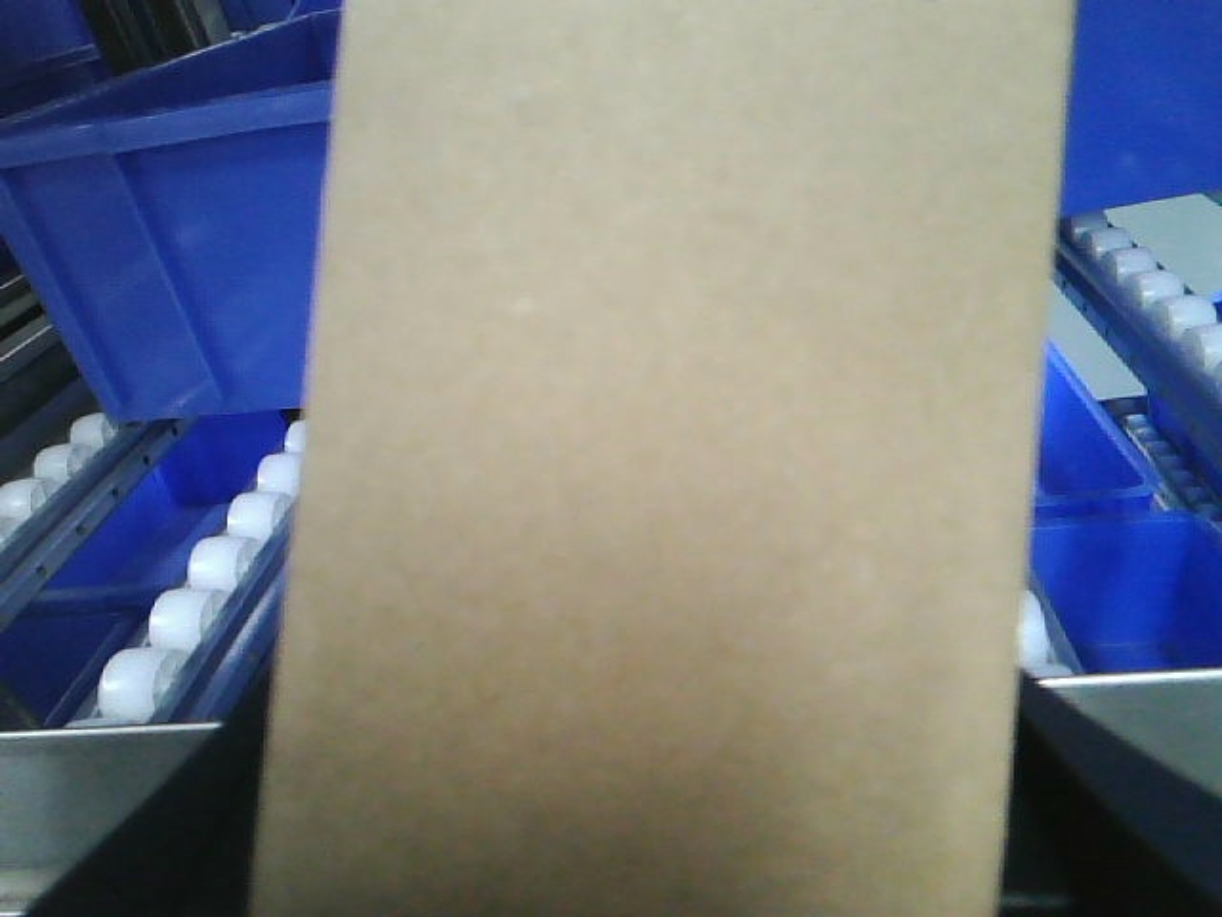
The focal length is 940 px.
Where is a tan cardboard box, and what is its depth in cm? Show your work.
Pixel: (663, 524)
Edges: (313, 427), (1027, 488)
Size in pixels = √((1027 − 313)² + (488 − 427)²) = 717 px
Real size ≈ 5.5 cm
Distance = focal length × real size / size in pixels = 940 × 5.5 / 717 = 7.2 cm
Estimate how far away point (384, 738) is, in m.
0.07
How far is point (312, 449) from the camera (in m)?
0.07
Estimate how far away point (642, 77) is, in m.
0.07
